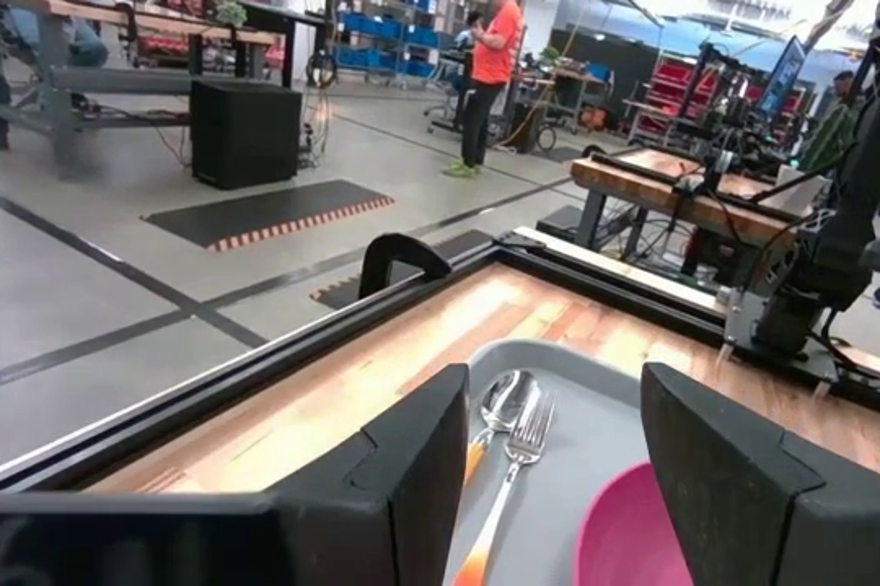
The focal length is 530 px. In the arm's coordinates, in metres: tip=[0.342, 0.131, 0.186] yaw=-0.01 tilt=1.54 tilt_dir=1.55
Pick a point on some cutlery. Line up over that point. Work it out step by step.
Cutlery: at (527, 441)
Where the gripper would land: below the picture
Offset right in the picture ≈ 0.041 m
Offset up in the picture ≈ 0.221 m
Picture right, in the arm's axes = (cos(yaw), sin(yaw)) = (cos(-0.01), sin(-0.01)) = (1.000, -0.010)
Picture up, in the arm's axes = (-sin(yaw), cos(yaw)) = (0.010, 1.000)
Move = offset right × picture right + offset up × picture up = 0.041 × (1.000, -0.010) + 0.221 × (0.010, 1.000) = (0.043, 0.221) m
Goal = tip + move = (0.342, 0.131) + (0.043, 0.221) = (0.385, 0.352) m
Distance to move = √(0.043² + 0.221²) = 0.225 m
Lined up already (within 0.02 m)? 0.225 ≥ 0.02, so no
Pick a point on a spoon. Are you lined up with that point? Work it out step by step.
Spoon: at (504, 397)
Where the gripper would land: below the picture
Offset right in the picture ≈ 0.020 m
Offset up in the picture ≈ 0.258 m
Picture right, in the arm's axes = (cos(yaw), sin(yaw)) = (cos(-0.01), sin(-0.01)) = (1.000, -0.010)
Picture up, in the arm's axes = (-sin(yaw), cos(yaw)) = (0.010, 1.000)
Move = offset right × picture right + offset up × picture up = 0.020 × (1.000, -0.010) + 0.258 × (0.010, 1.000) = (0.023, 0.258) m
Goal = tip + move = (0.342, 0.131) + (0.023, 0.258) = (0.365, 0.389) m
Distance to move = √(0.023² + 0.258²) = 0.259 m
Lined up (within 0.02 m)? 0.259 ≥ 0.02, so no
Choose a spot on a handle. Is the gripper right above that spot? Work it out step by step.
Handle: at (483, 547)
Where the gripper would land: below the picture
Offset right in the picture ≈ 0.015 m
Offset up in the picture ≈ 0.129 m
Picture right, in the arm's axes = (cos(yaw), sin(yaw)) = (cos(-0.01), sin(-0.01)) = (1.000, -0.010)
Picture up, in the arm's axes = (-sin(yaw), cos(yaw)) = (0.010, 1.000)
Move = offset right × picture right + offset up × picture up = 0.015 × (1.000, -0.010) + 0.129 × (0.010, 1.000) = (0.016, 0.129) m
Goal = tip + move = (0.342, 0.131) + (0.016, 0.129) = (0.358, 0.260) m
Distance to move = √(0.016² + 0.129²) = 0.130 m
Lined up (within 0.02 m)? 0.130 ≥ 0.02, so no
